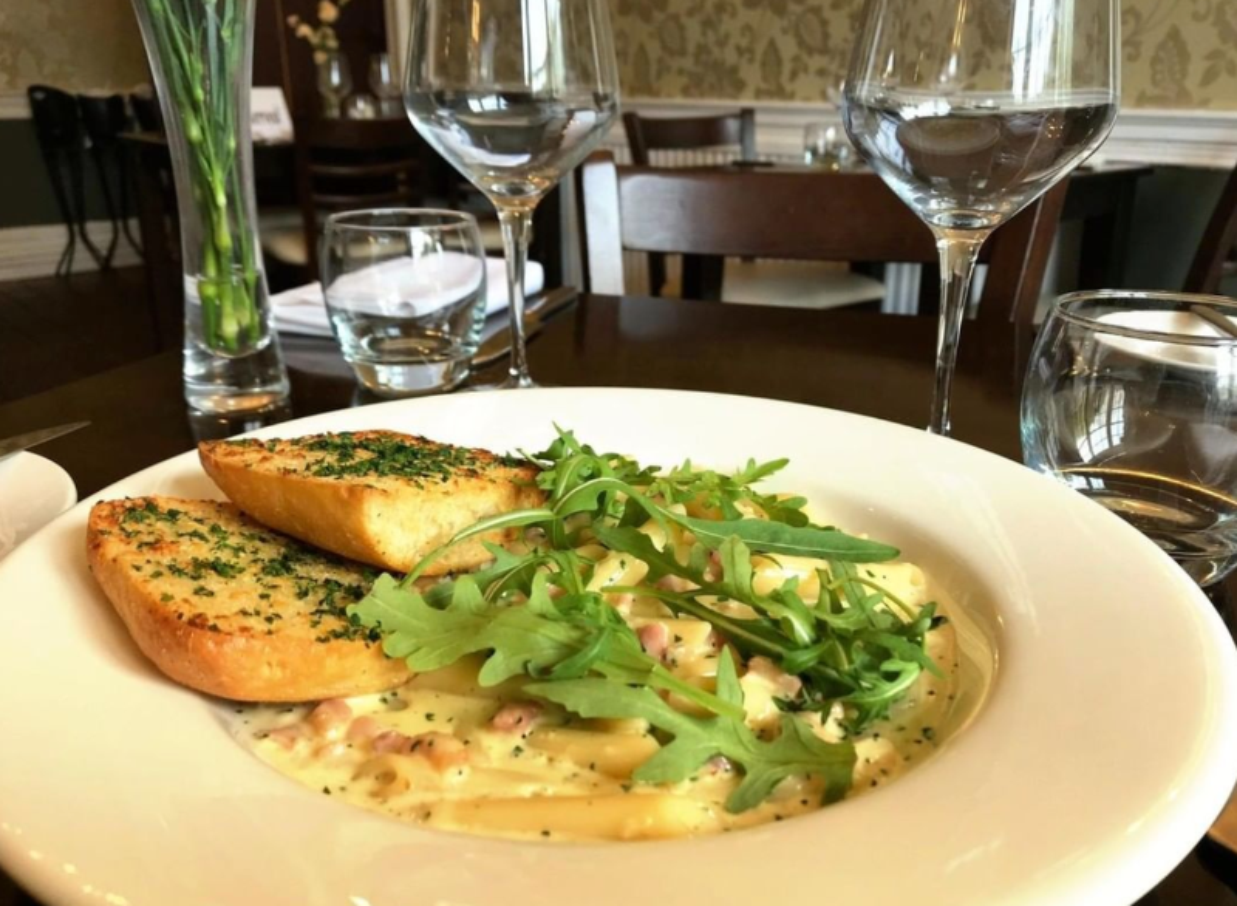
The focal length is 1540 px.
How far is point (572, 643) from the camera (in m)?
0.44
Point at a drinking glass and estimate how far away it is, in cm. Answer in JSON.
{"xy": [405, 296], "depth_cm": 70.8}
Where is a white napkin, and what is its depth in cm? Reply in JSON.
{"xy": [401, 289], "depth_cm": 70.9}
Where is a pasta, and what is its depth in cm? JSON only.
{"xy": [577, 756], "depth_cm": 43.3}
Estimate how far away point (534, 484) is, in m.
0.53
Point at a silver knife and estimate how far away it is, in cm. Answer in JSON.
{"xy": [531, 325], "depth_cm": 80.0}
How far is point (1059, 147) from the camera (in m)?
0.54
